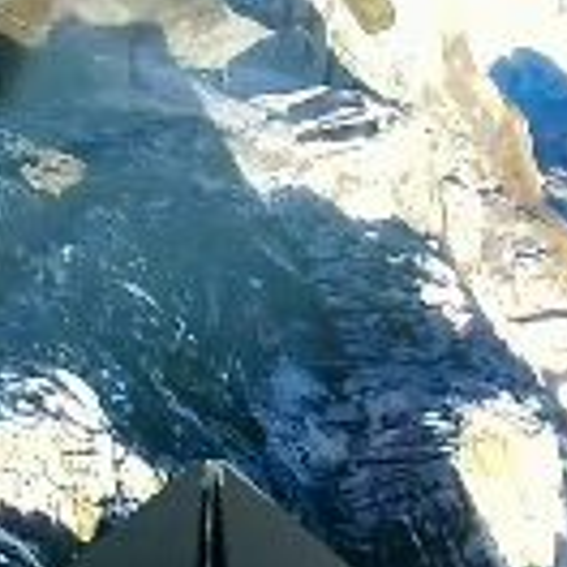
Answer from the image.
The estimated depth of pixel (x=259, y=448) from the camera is 33 cm.
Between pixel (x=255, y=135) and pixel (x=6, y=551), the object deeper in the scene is pixel (x=255, y=135).
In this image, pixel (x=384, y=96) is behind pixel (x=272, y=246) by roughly 6 cm.
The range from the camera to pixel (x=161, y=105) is 44 cm.
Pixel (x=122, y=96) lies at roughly 44 cm from the camera.
